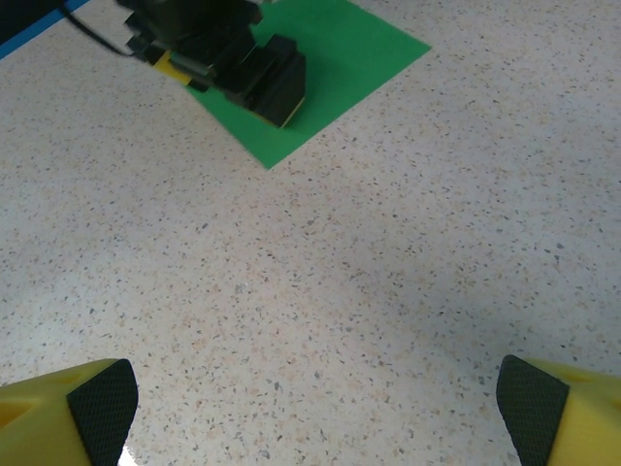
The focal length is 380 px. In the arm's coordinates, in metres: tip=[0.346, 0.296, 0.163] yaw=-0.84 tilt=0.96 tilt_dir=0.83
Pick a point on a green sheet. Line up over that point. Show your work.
Green sheet: pixel (354, 50)
Going straight down, the gripper lands at: (353, 415)
Error right in the image ~ 0.019 m
Error up in the image ~ 0.320 m
Image right, in the arm's axes = (cos(yaw), sin(yaw)) = (cos(-0.84), sin(-0.84)) = (0.667, -0.745)
Image up, in the arm's axes = (-sin(yaw), cos(yaw)) = (0.745, 0.667)
Move = error right * image right + error up * image up = 0.019 * (0.667, -0.745) + 0.320 * (0.745, 0.667) = (0.251, 0.199) m
Goal = tip + move = (0.346, 0.296) + (0.251, 0.199) = (0.597, 0.495) m
Length of the move = sqrt(0.251**2 + 0.199**2) = 0.320 m
Lined up to begin with (within 0.02 m)? 0.320 >= 0.02, so no
